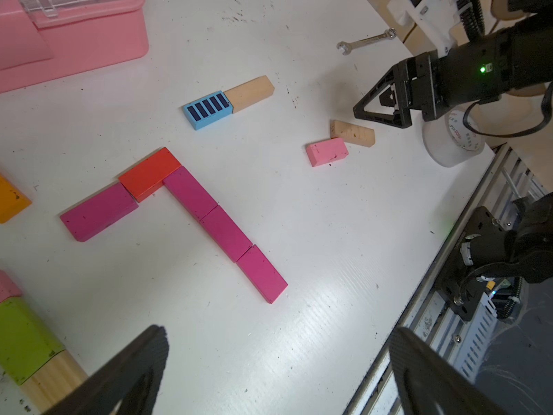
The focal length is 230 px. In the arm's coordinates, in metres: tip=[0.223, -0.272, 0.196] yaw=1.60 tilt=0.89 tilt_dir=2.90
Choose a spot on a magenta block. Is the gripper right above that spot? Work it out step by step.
Magenta block: pixel (100, 211)
Going straight down, the gripper lands at: (229, 316)
Gap right in the picture ~ -0.136 m
Gap up in the picture ~ 0.094 m
Picture right, in the arm's axes = (cos(yaw), sin(yaw)) = (cos(1.60), sin(1.60)) = (-0.029, 1.000)
Picture up, in the arm's axes = (-sin(yaw), cos(yaw)) = (-1.000, -0.029)
Move = gap right * picture right + gap up * picture up = -0.136 * (-0.029, 1.000) + 0.094 * (-1.000, -0.029) = (-0.090, -0.139) m
Target = tip + move = (0.223, -0.272) + (-0.090, -0.139) = (0.133, -0.411) m
Distance to move = sqrt((-0.090)**2 + (-0.139)**2) = 0.166 m
Lined up (within 0.02 m)? 0.166 >= 0.02, so no
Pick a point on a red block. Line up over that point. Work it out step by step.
Red block: pixel (150, 174)
Going straight down, the gripper lands at: (229, 316)
Gap right in the picture ~ -0.099 m
Gap up in the picture ~ 0.138 m
Picture right, in the arm's axes = (cos(yaw), sin(yaw)) = (cos(1.60), sin(1.60)) = (-0.029, 1.000)
Picture up, in the arm's axes = (-sin(yaw), cos(yaw)) = (-1.000, -0.029)
Move = gap right * picture right + gap up * picture up = -0.099 * (-0.029, 1.000) + 0.138 * (-1.000, -0.029) = (-0.135, -0.103) m
Target = tip + move = (0.223, -0.272) + (-0.135, -0.103) = (0.088, -0.375) m
Distance to move = sqrt((-0.135)**2 + (-0.103)**2) = 0.170 m
Lined up before moving (within 0.02 m)? 0.170 >= 0.02, so no
